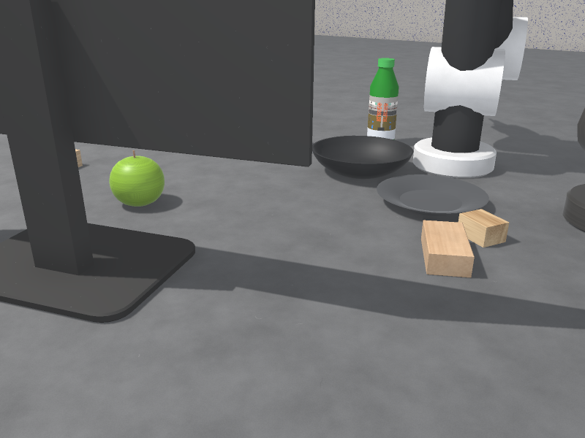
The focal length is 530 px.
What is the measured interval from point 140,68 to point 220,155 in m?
0.102

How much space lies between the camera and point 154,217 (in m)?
0.711

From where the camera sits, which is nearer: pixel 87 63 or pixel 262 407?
pixel 262 407

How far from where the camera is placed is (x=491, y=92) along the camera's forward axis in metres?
0.810

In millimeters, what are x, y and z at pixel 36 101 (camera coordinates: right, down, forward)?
(-231, -106, 480)

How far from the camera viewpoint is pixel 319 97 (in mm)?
1488

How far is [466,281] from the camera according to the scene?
560 mm

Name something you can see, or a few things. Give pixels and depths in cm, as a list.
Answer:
- bowl [362, 154]: 93.8 cm
- block [484, 228]: 62.5 cm
- bottle [383, 101]: 98.4 cm

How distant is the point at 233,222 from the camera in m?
0.697

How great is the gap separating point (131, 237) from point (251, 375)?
0.919ft

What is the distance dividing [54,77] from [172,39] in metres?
0.122

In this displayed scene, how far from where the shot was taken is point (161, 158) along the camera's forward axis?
956 mm

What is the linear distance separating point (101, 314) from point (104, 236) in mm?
171

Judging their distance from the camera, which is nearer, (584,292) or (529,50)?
(584,292)

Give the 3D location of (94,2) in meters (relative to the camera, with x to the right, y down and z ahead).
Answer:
(-0.168, -0.185, 0.453)

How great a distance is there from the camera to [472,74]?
0.811m

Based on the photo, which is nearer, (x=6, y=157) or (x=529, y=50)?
(x=6, y=157)

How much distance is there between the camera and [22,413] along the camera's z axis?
0.384m
